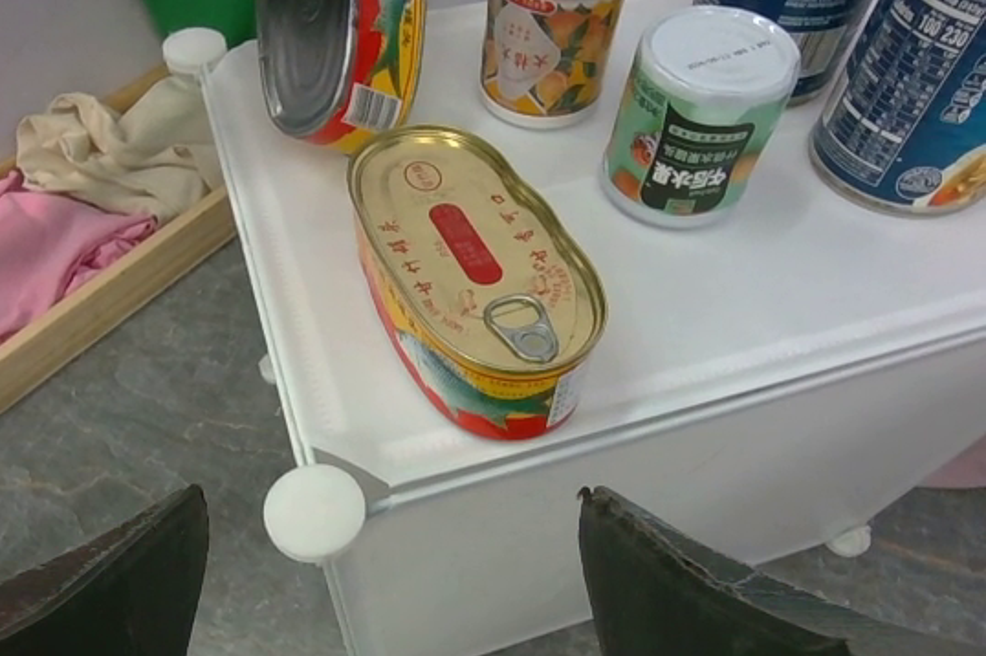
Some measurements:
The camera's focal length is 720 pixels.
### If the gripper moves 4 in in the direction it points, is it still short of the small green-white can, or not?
yes

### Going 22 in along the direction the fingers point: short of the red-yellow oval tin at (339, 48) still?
no

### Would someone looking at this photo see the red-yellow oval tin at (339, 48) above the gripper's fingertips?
yes

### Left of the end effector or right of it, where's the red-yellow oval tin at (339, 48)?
left

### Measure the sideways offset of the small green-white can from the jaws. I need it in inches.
right by 5.1 in

